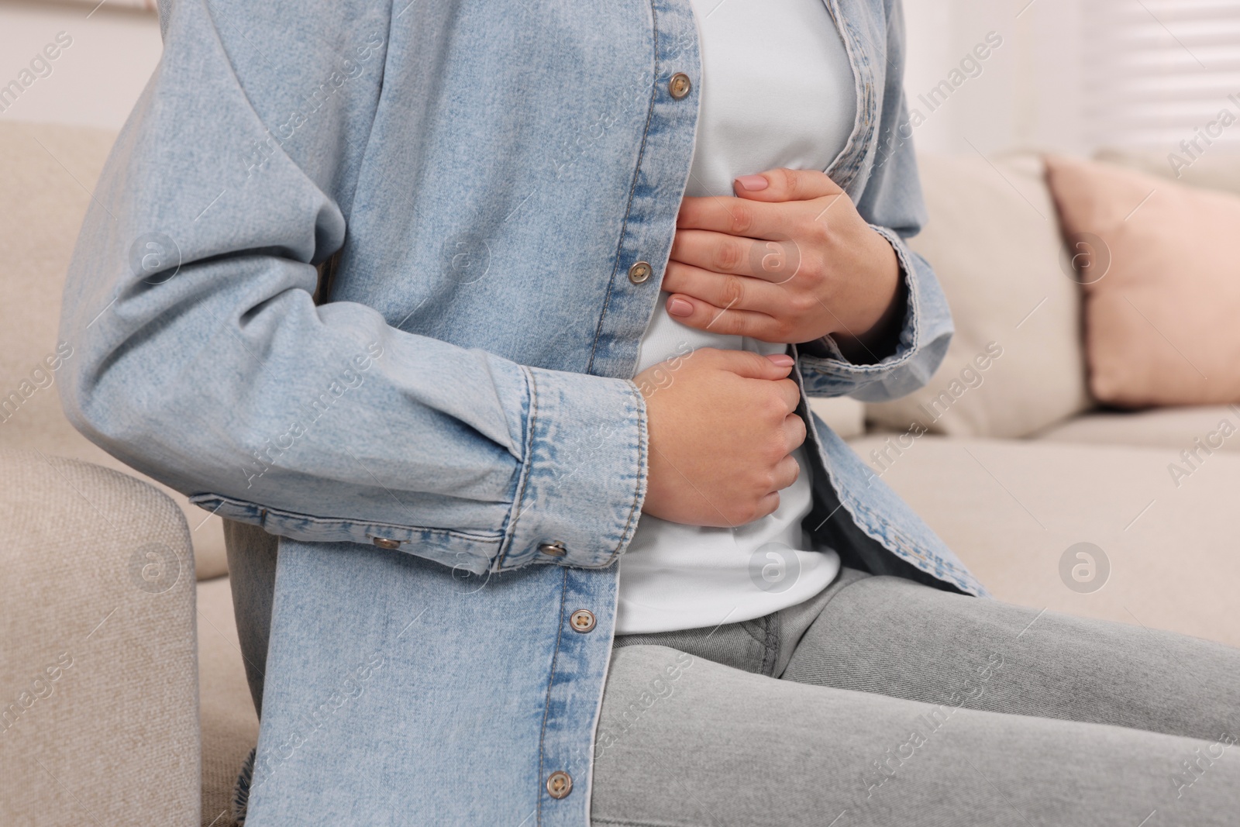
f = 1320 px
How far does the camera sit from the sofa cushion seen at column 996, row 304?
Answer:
In this image, the depth of the sofa cushion seen at column 996, row 304 is roughly 1.79 metres.
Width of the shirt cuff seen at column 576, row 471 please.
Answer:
A grasp on the shirt cuff seen at column 576, row 471 requires a jaw opening of about 0.07 metres.
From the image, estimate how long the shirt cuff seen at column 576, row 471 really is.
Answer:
Taking its longest dimension, the shirt cuff seen at column 576, row 471 measures about 0.10 metres.
